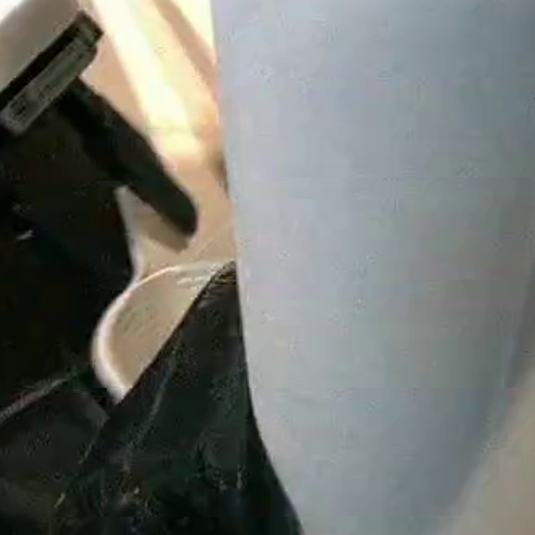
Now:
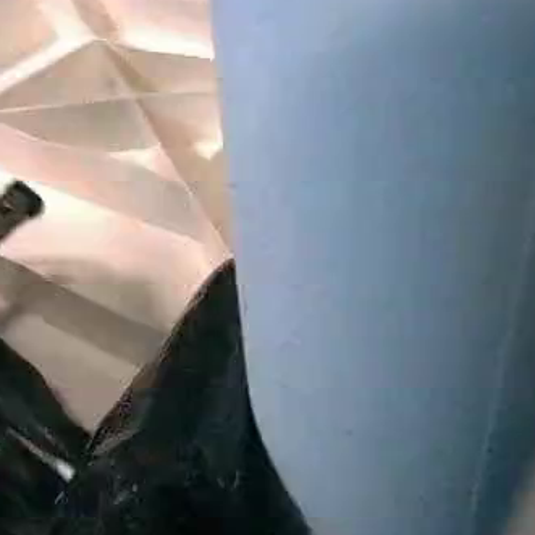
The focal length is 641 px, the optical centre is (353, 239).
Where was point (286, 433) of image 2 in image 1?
on the gripper
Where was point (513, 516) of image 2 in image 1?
on the gripper
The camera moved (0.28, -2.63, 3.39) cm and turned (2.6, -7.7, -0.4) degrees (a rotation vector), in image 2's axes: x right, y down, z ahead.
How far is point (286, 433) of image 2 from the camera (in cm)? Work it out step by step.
In image 1: it moves with the camera, so can't triangulate
Depth ≈ 6.8 cm
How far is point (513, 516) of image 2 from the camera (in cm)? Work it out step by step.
In image 1: it moves with the camera, so can't triangulate
Depth ≈ 6.7 cm
